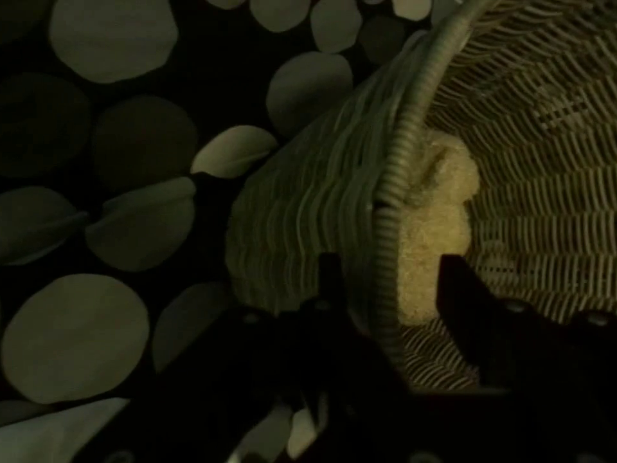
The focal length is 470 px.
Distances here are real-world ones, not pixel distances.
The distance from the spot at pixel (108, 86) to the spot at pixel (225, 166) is 4.1 in.
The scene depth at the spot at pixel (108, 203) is 13.7 in.
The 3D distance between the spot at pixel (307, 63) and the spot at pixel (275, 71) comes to 1.2 in.
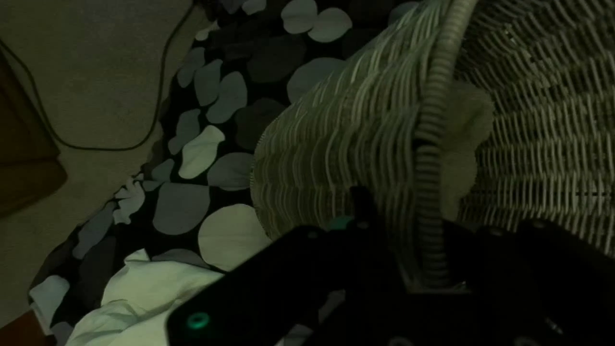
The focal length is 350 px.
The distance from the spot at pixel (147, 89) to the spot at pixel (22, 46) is 18.2 in.
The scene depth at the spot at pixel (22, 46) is 48.4 in.
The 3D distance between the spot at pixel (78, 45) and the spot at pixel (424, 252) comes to 57.7 in.
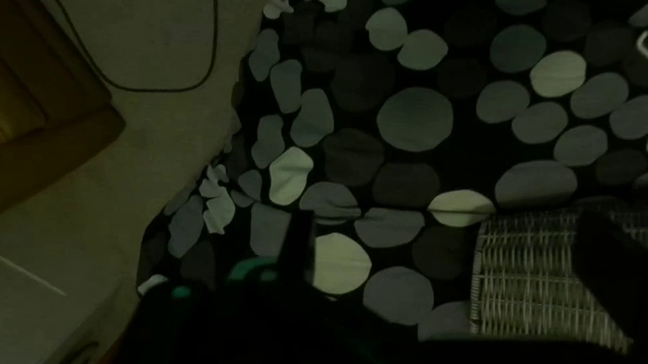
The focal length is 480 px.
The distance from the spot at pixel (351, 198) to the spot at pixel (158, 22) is 40.5 in.
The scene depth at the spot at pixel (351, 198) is 23.9 in.
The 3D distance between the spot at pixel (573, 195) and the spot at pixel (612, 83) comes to 5.1 in.
